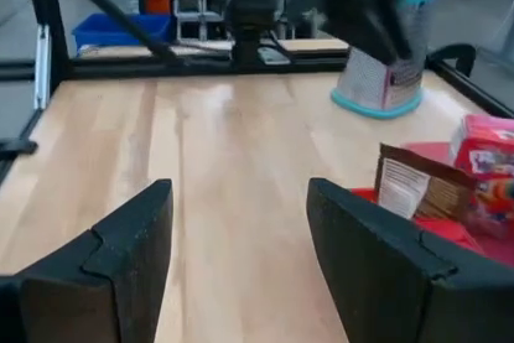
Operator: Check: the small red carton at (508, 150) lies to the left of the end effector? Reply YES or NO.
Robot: NO.
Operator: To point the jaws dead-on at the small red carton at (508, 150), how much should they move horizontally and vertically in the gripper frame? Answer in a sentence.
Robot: The alignment correction needed for the small red carton at (508, 150) in the end effector's frame is 268 mm to the right and 90 mm down.
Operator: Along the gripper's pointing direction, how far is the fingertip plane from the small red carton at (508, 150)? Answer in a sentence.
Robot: Along the tool axis, the small red carton at (508, 150) sits beyond the tool tip by 231 mm.
